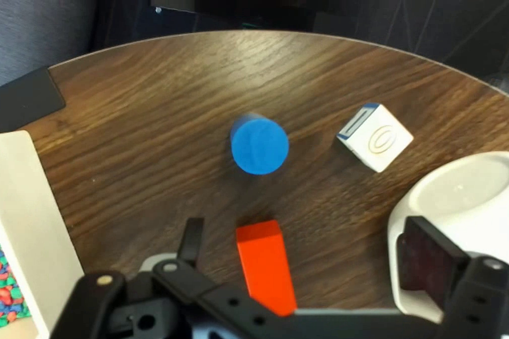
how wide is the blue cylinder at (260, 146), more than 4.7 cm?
no
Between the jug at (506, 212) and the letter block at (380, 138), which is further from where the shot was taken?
the letter block
